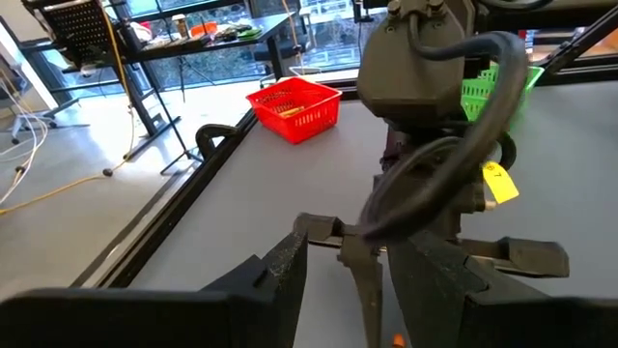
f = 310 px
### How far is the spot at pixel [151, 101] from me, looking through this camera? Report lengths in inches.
120 in, roughly.

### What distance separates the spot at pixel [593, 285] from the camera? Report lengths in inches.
Somewhere near 10 in.

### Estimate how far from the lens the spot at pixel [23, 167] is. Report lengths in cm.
The camera is 275 cm from the spot at pixel [23, 167].

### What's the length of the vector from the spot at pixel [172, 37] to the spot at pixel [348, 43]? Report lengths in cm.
Somewhere around 166 cm.

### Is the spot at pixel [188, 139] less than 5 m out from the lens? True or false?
true

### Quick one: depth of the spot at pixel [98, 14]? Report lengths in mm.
1766 mm from the camera.

